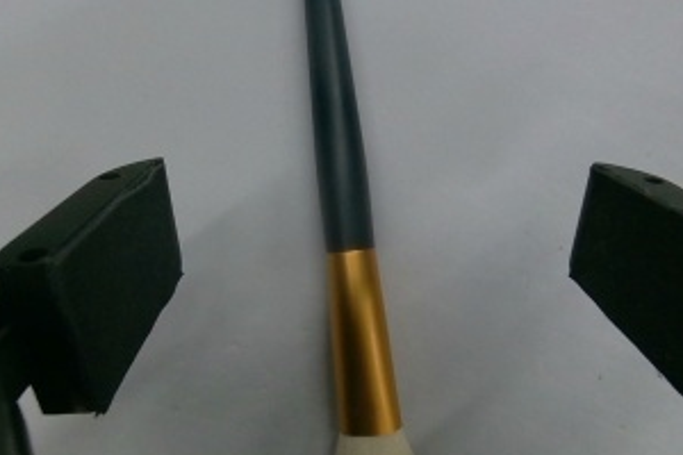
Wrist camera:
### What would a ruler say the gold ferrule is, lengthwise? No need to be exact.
0.05 m

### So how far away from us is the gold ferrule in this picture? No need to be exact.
0.12 m

